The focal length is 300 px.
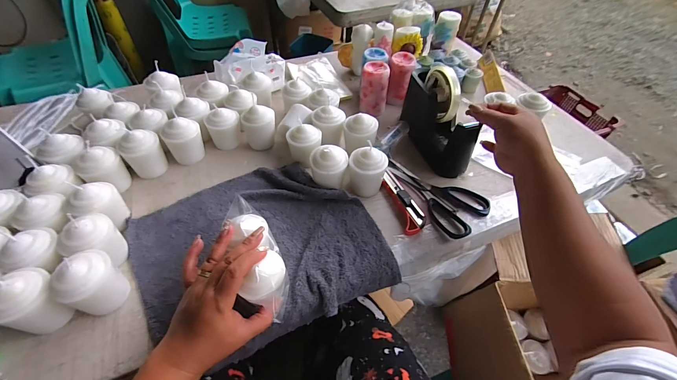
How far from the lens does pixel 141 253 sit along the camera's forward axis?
0.405 meters

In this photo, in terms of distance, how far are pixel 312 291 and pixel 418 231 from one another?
0.167 m

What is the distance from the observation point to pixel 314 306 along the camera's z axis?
14.98 inches

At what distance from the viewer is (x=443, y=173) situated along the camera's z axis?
506 millimetres

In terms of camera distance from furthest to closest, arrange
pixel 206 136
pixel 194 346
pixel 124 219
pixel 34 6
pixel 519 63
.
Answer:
pixel 519 63 → pixel 34 6 → pixel 206 136 → pixel 124 219 → pixel 194 346

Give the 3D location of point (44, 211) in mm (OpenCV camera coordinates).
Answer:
(-367, 26, 379)

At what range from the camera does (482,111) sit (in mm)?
406

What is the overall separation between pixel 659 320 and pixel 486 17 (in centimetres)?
240.6

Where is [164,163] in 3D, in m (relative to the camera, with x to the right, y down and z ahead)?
(-0.289, -0.045, 0.505)

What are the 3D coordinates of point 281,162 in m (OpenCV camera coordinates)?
(-0.101, -0.048, 0.539)

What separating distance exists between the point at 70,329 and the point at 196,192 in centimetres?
22.1

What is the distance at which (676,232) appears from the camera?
51.2 centimetres

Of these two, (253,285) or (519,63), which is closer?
(253,285)

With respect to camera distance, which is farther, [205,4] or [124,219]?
[205,4]

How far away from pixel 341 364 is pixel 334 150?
0.328 m

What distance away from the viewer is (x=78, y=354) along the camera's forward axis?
33.0 cm

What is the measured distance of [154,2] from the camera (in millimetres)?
1274

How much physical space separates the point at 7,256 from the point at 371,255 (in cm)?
41.9

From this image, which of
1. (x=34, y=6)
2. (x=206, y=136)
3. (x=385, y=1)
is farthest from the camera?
(x=34, y=6)

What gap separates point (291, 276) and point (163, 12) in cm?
146.2

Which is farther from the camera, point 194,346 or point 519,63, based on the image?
point 519,63

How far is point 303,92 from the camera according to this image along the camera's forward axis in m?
0.571

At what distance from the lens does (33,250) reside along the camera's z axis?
0.341 m
